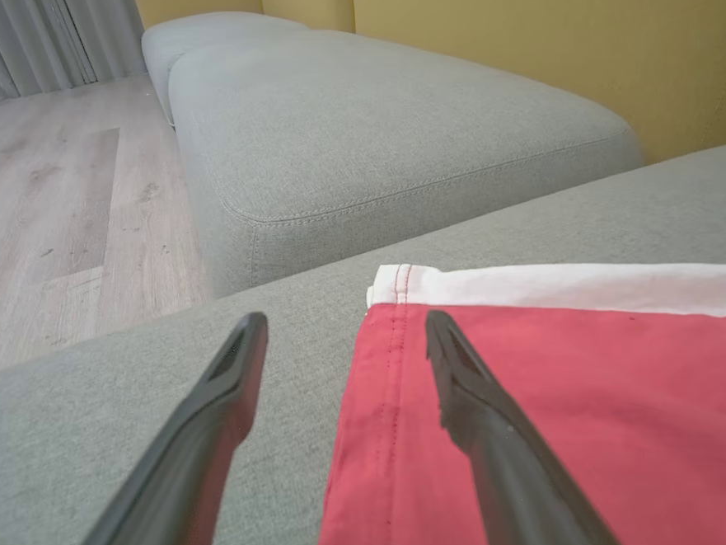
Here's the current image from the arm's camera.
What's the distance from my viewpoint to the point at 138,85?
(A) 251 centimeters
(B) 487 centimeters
A
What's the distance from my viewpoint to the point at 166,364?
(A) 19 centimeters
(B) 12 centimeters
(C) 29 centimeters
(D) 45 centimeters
A
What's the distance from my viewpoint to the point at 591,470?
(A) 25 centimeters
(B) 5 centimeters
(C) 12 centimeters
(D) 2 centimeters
C
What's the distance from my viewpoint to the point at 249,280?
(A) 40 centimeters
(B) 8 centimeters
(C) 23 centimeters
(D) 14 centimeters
A
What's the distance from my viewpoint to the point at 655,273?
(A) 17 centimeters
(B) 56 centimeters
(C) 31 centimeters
A
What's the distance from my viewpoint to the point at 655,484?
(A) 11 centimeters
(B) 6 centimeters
A
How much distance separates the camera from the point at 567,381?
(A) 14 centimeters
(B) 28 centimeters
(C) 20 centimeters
A
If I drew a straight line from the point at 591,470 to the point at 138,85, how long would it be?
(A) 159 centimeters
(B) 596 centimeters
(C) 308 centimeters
C
